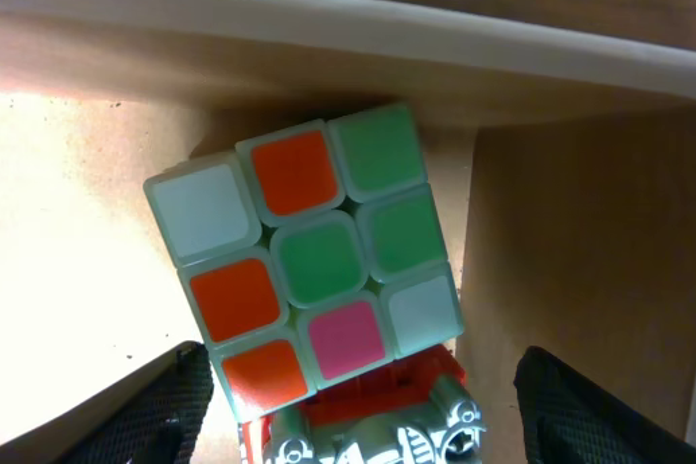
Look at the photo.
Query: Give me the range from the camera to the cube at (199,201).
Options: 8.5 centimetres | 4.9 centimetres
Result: 8.5 centimetres
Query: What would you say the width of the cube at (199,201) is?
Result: 1.9 centimetres
